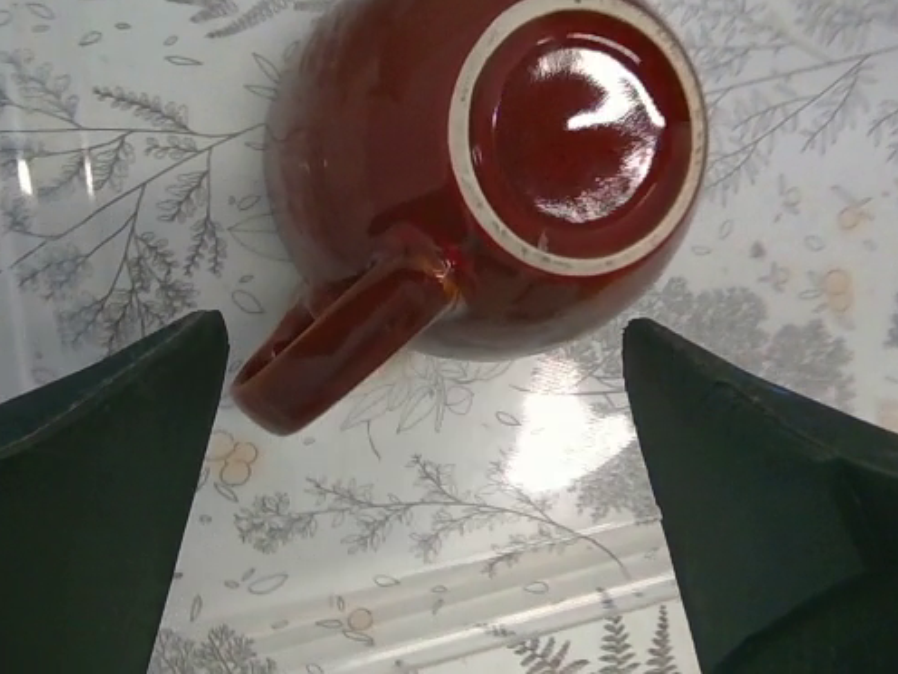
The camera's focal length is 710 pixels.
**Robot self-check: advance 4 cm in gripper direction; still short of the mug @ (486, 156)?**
no

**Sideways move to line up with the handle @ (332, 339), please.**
left by 0.017 m

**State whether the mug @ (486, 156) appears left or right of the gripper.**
right

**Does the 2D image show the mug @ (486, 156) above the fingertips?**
yes

